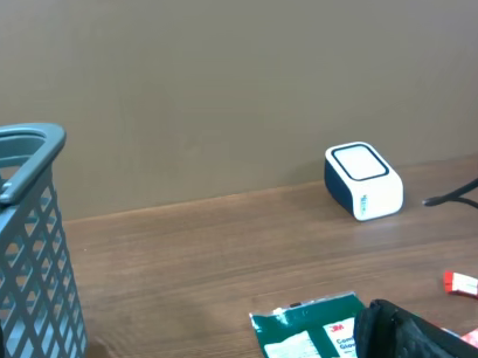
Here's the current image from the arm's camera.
Question: If the gripper were to line up with the long green packet, would it shift left or right?
Answer: right

Question: My camera shows the long green packet; should I move up or down in this frame to point straight at it?
Answer: down

